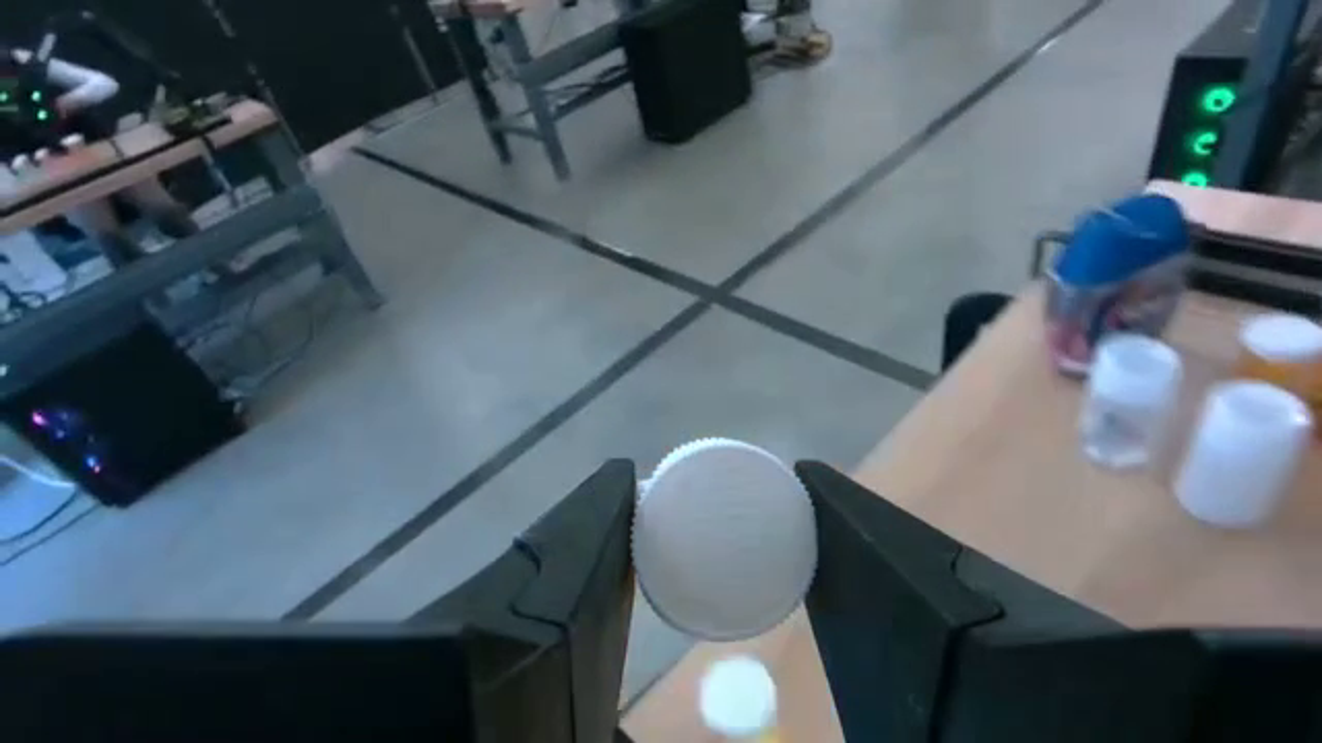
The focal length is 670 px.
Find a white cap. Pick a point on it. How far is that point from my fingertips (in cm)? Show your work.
Where the fingertips would meet: pixel (727, 494), depth ≈ 11.0 cm
White cap: pixel (736, 694), depth ≈ 23.3 cm
Forward = object depth − fingertip depth = 23.3 − 11.0 = 12.3 cm
Right of the fingertips ≈ 1.5 cm
Down from the fingertips ≈ 9.2 cm
Total distance = √(forward² + right² + down²) = √(12.3² + 1.5² + 9.2²) = 15.4 cm
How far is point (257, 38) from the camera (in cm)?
415.0
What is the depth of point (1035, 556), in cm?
31.0
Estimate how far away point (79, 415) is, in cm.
215.0
